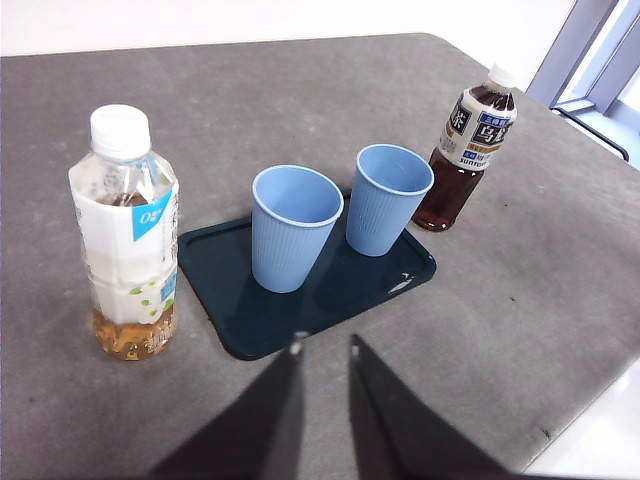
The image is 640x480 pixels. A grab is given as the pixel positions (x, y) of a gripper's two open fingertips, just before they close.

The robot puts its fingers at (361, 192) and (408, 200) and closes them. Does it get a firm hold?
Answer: No

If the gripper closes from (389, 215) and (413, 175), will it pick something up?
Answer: No

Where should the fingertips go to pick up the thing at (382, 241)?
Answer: [[348, 171], [427, 202]]

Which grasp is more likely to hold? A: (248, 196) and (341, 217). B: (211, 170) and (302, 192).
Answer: A

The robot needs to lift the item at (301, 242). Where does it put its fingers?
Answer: [[245, 205], [340, 227]]

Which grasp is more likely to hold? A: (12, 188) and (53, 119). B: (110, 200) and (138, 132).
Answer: B

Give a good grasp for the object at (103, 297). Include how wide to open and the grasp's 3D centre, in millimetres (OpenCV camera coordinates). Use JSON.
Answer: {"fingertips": [[50, 167], [197, 170]], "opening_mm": 79, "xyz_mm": [-118, -42, 270]}

